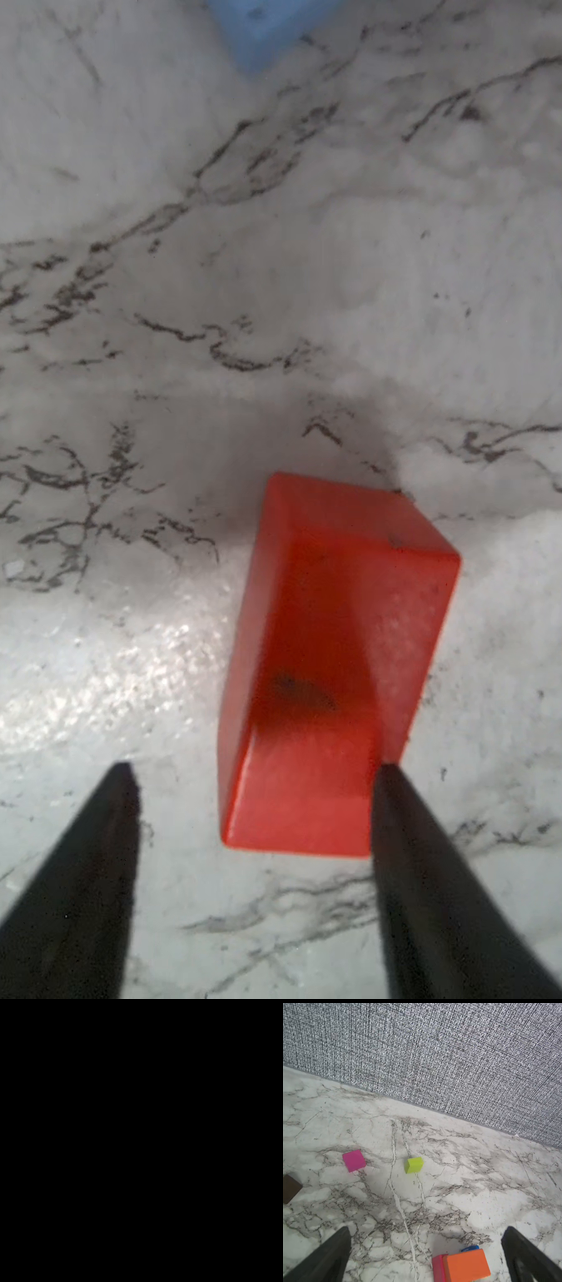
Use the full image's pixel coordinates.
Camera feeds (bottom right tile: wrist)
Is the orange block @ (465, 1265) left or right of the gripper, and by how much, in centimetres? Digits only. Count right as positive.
+5.1
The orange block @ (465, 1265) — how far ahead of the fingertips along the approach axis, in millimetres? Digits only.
54
